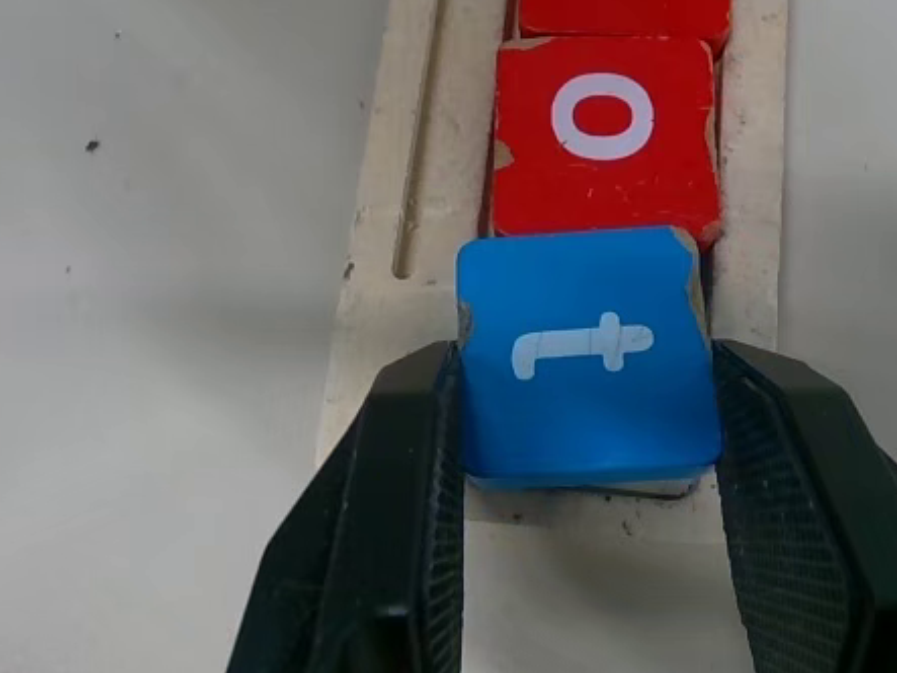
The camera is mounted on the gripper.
Give me the range from the camera to the blue block near x=584, y=331. [centimeters] Roughly is fine. -> 9
How much jaw opening does the blue block near x=584, y=331 require? [centimeters] Roughly is fine. -> 3
